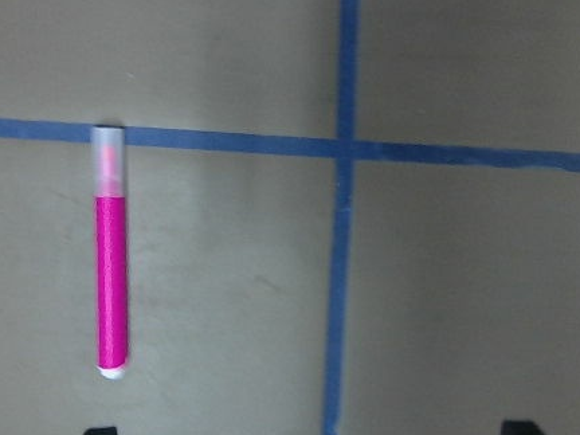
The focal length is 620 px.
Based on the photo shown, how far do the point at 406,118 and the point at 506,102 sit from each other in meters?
0.053

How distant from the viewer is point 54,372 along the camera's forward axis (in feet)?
1.112

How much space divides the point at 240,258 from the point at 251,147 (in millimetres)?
60

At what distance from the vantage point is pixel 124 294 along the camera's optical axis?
13.05 inches

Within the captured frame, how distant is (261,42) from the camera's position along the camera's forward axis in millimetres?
320

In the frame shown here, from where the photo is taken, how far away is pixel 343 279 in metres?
0.343

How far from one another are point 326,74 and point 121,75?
0.349ft

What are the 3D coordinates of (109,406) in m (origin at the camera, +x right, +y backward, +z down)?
(-0.101, -0.344, 0.106)

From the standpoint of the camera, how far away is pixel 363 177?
33.5 centimetres

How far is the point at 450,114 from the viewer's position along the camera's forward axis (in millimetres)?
333

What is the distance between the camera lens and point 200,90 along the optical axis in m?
0.321

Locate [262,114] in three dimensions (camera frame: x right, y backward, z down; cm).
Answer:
(-1.4, -32.6, -5.4)

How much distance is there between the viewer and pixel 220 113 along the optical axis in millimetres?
324

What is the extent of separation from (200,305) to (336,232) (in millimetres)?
84

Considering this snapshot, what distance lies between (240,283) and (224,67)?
0.115 m

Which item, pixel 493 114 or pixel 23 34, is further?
pixel 493 114

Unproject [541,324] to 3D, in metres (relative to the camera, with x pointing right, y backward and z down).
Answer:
(0.139, -0.354, 0.059)

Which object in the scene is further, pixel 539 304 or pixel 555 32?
pixel 539 304

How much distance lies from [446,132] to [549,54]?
0.066 metres

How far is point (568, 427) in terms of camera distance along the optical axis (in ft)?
1.195
